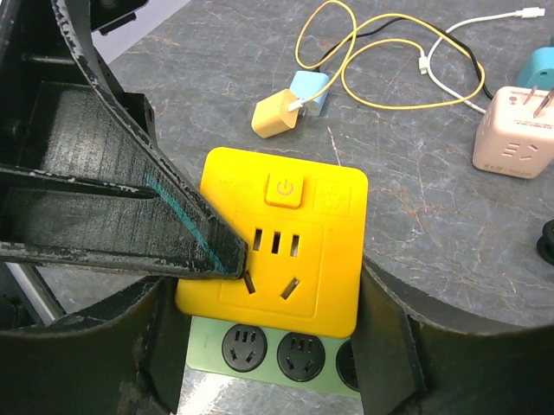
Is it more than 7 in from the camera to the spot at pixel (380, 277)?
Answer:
No
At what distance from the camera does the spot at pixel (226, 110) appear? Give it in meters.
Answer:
Estimated at 0.424 m.
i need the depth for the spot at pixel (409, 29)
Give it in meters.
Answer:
0.436 m, roughly.
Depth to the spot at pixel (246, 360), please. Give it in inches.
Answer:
The depth is 10.2 in.
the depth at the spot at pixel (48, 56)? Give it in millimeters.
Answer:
112 mm from the camera.
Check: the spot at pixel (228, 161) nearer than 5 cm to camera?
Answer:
No
